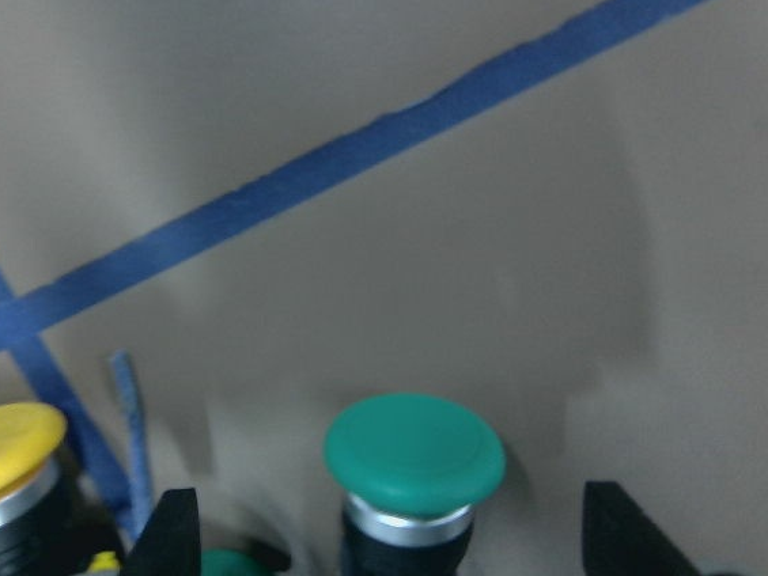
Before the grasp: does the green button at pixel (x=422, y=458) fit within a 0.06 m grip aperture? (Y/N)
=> Y
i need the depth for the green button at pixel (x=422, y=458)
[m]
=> 0.136 m
